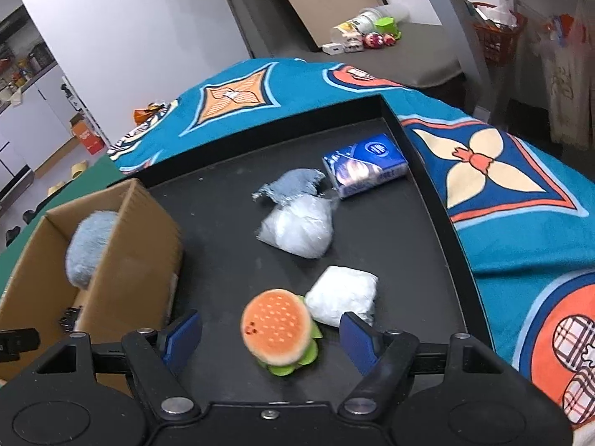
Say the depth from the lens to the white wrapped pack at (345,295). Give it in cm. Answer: Roughly 19.6 cm
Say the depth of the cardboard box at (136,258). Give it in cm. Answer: Roughly 22.5 cm
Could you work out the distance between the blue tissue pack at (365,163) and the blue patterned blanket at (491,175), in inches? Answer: Roughly 5.1 in
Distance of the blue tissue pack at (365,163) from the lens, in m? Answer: Roughly 0.268 m
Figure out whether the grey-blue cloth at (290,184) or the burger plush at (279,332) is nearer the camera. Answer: The burger plush
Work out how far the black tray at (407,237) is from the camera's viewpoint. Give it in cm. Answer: Roughly 23.6 cm
